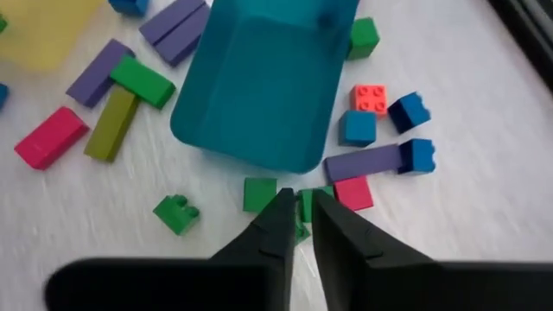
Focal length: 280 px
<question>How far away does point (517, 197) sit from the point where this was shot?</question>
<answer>0.295 m</answer>
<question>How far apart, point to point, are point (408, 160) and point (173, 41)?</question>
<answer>0.271 m</answer>
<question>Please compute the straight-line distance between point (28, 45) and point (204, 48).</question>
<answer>0.210 m</answer>
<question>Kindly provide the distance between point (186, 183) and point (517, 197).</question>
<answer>0.346 m</answer>
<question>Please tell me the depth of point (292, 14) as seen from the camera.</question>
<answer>0.314 m</answer>
